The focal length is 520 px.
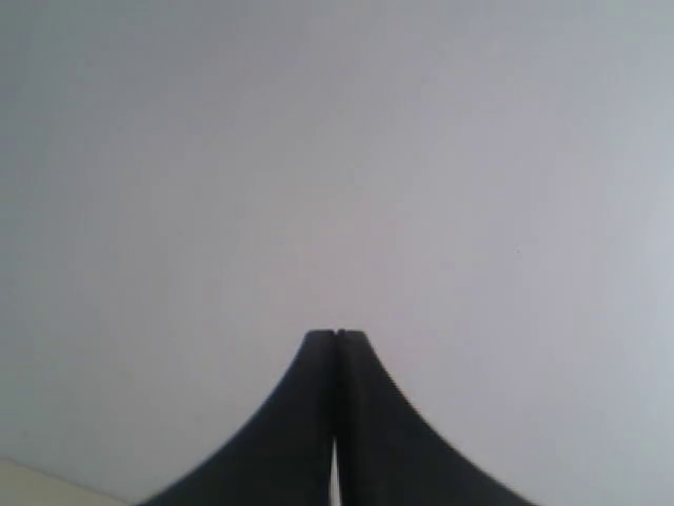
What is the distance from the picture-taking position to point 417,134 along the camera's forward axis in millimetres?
583

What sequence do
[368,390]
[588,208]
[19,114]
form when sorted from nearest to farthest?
[368,390]
[19,114]
[588,208]

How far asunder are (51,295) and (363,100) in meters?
0.409

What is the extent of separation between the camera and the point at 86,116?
0.553 meters

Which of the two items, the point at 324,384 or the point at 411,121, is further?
the point at 411,121

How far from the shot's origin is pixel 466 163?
0.592m

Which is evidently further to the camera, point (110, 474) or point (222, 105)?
point (110, 474)

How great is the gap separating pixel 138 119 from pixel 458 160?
0.355m

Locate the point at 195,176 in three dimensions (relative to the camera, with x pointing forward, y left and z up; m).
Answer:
(0.576, 0.155, 0.059)

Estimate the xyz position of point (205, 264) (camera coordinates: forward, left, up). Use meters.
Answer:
(0.597, 0.149, -0.040)

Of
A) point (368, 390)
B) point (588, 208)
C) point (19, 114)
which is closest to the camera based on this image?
point (368, 390)

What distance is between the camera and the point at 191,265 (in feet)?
1.953

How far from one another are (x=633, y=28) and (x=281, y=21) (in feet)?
1.276

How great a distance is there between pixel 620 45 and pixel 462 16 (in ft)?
0.602

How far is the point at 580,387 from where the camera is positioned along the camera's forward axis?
662mm

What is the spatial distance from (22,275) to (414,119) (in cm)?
46.4

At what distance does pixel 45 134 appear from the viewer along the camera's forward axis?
55.1 centimetres

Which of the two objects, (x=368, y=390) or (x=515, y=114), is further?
(x=515, y=114)

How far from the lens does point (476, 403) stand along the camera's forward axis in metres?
0.664

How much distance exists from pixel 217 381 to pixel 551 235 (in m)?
0.432

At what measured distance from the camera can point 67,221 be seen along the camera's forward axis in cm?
57.0

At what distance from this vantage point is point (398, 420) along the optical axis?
8.0cm

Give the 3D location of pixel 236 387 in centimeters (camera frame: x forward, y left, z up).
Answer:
(62.9, 11.9, -19.1)
